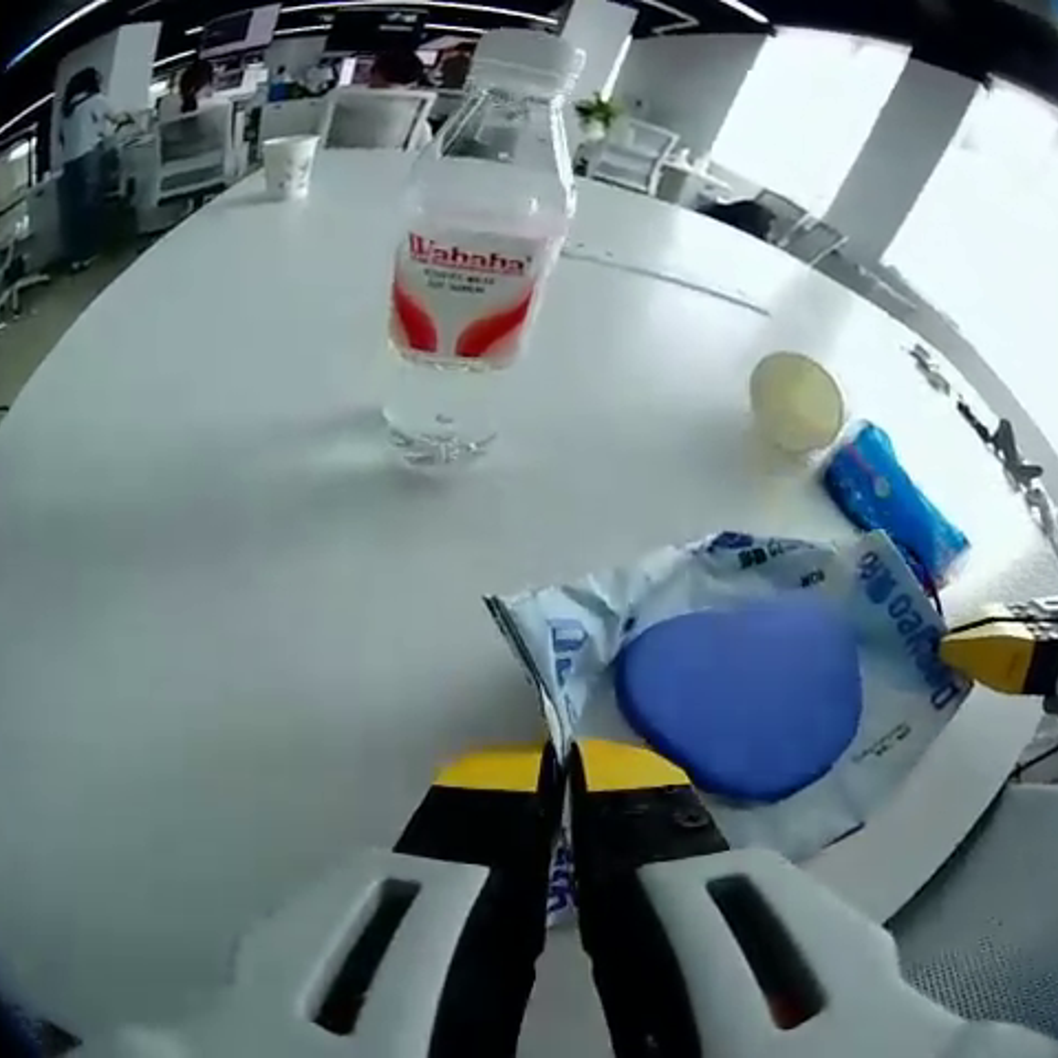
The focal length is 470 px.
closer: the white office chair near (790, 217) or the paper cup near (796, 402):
The paper cup.
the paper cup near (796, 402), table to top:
6.0 centimetres.
